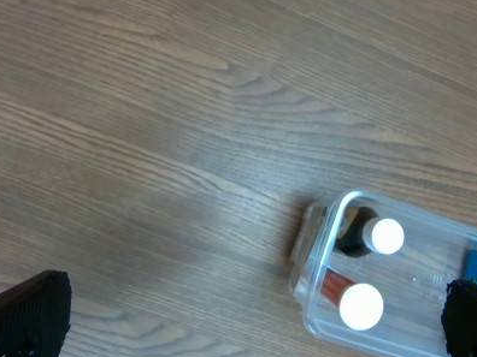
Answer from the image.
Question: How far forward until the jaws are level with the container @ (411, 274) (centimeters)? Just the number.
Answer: 27.6

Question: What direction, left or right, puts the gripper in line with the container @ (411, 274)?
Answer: right

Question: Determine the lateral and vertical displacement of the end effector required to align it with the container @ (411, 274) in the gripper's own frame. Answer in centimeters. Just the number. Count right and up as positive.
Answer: (18.1, -25.3)

